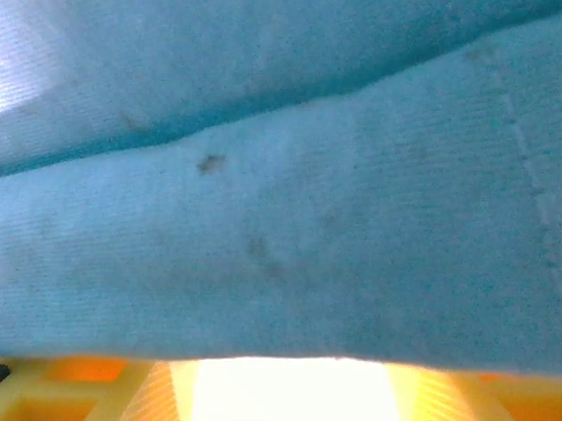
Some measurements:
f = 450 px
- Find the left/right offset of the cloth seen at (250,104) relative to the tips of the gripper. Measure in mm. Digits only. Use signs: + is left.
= 6
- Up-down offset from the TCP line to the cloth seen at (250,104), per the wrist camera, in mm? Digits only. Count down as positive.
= -51
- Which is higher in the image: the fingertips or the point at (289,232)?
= the point at (289,232)
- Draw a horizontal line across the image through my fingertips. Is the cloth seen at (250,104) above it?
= yes
